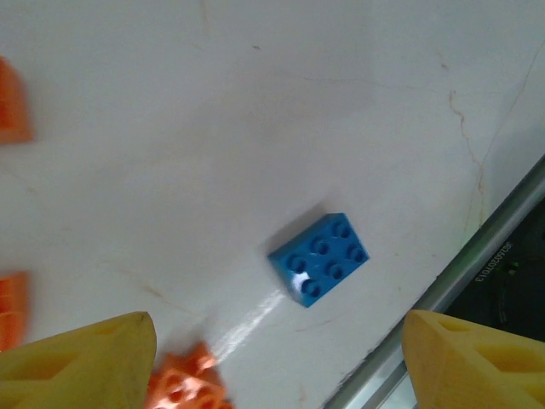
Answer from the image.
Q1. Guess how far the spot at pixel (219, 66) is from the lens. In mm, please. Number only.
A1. 189

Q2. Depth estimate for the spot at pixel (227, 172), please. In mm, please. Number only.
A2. 187

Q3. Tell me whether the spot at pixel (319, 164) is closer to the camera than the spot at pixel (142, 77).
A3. Nope.

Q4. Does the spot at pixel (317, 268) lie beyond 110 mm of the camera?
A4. Yep.

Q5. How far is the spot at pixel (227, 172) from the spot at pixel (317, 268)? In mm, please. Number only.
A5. 72

